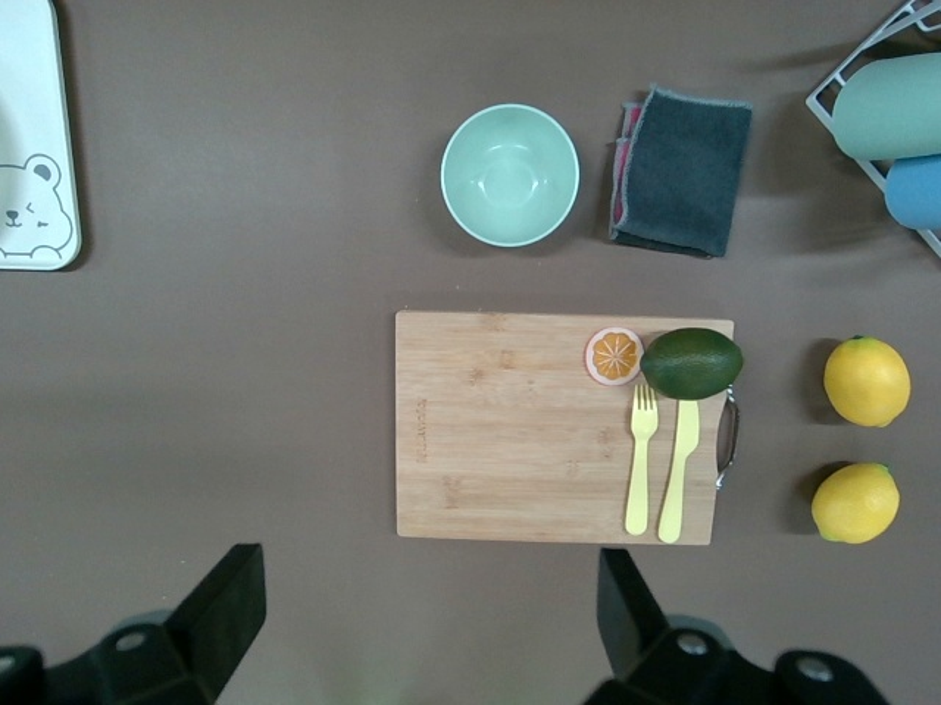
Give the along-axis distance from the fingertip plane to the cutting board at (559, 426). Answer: 403 mm
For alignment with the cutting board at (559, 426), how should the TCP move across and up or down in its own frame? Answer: 100 mm to the right and 59 mm down
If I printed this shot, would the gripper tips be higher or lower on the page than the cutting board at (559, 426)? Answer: lower
